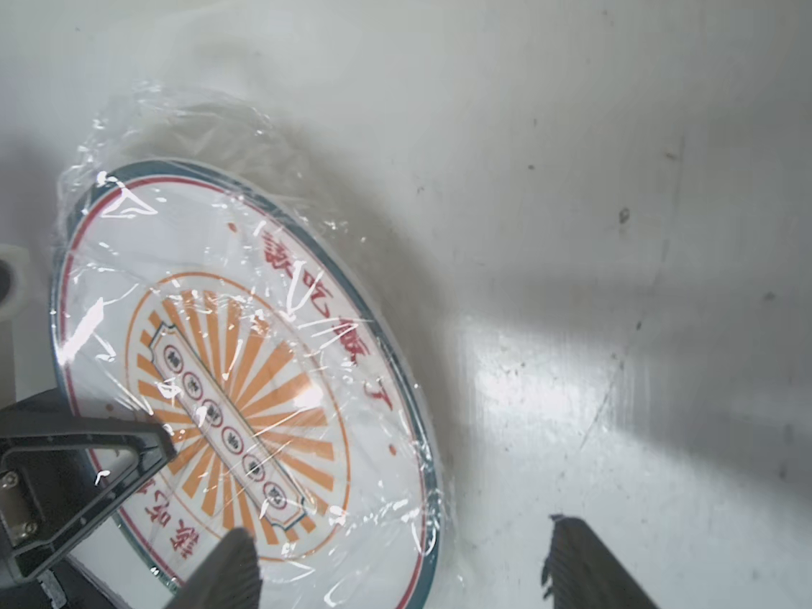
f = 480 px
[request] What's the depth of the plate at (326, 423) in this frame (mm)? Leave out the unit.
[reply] 155
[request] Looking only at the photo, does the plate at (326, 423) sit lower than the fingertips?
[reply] no
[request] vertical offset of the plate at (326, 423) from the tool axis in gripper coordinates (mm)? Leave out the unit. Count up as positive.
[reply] -24
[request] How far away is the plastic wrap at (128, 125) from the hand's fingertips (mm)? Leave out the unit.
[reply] 164
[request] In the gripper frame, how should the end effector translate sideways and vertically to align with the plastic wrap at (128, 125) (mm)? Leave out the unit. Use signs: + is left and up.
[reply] +91, +49
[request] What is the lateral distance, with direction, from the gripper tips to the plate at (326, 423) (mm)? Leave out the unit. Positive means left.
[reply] +13
